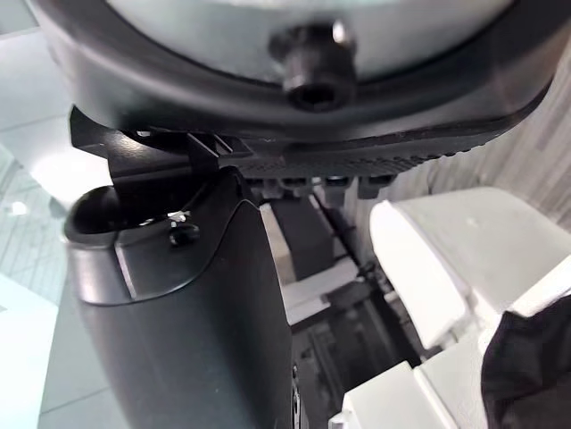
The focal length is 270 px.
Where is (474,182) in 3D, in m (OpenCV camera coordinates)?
(0.580, -0.113, 0.859)

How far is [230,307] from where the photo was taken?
6.6 cm

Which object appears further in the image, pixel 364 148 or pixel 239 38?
pixel 364 148

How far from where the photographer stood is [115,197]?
0.210 ft

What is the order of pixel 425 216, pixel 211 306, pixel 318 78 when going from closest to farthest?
pixel 318 78
pixel 211 306
pixel 425 216

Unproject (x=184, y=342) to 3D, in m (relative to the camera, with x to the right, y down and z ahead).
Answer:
(-0.024, 0.028, 0.062)

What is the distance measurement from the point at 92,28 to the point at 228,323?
0.06 metres

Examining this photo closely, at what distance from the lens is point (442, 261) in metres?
0.62

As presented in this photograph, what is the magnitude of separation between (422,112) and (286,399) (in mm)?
88

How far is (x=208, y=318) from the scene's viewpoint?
0.205 ft

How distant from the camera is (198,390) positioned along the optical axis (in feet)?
0.21

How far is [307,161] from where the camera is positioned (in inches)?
2.88

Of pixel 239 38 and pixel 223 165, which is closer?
pixel 239 38

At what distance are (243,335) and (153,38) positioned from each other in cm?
6.5

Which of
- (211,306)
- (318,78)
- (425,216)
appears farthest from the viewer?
(425,216)

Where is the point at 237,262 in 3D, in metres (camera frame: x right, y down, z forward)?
(-0.014, 0.011, 0.068)

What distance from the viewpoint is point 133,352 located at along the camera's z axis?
2.44 inches

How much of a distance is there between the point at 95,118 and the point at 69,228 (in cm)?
2.5

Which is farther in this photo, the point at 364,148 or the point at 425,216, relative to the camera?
the point at 425,216

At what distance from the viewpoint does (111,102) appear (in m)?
0.05

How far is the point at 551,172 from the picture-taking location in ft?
2.33

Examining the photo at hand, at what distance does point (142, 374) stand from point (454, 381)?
1.997 ft

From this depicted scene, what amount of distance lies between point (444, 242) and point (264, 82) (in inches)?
27.82
